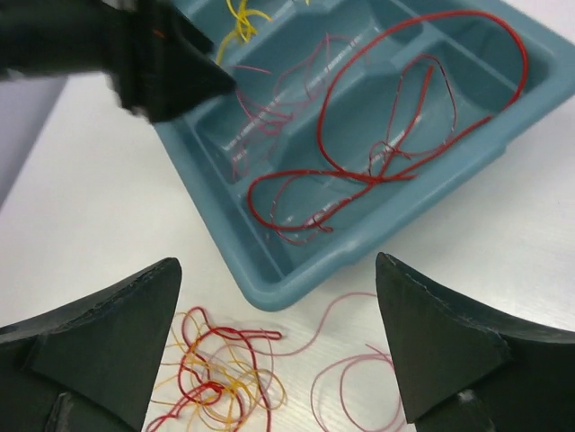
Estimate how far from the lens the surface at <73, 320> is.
3.2 in
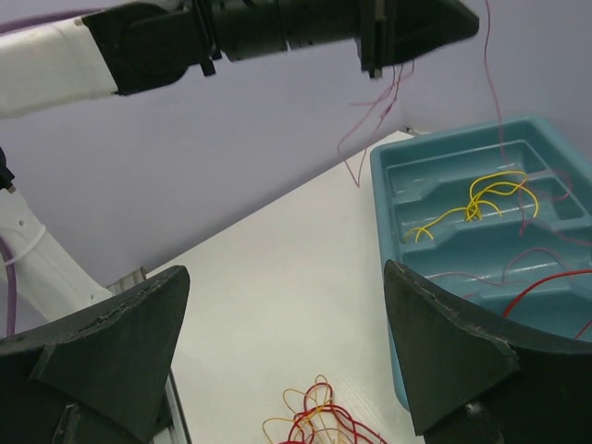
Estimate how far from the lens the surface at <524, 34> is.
22.7 in
